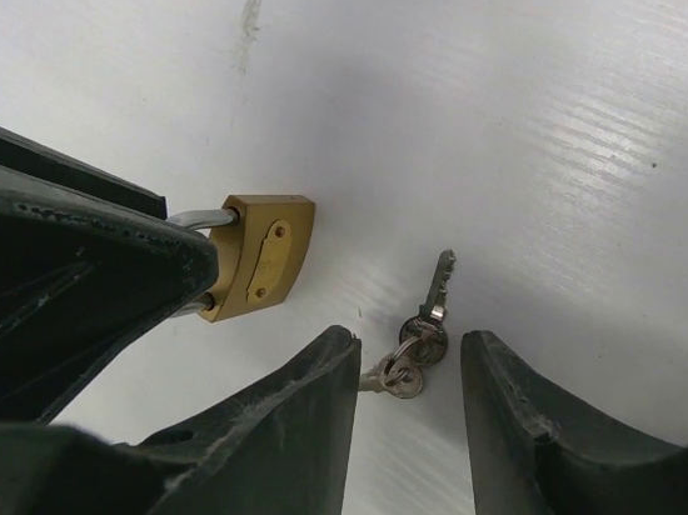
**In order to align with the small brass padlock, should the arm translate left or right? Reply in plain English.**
The answer is left.

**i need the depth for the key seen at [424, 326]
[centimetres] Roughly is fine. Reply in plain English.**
15 cm, roughly.

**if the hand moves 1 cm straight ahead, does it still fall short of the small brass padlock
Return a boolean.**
true

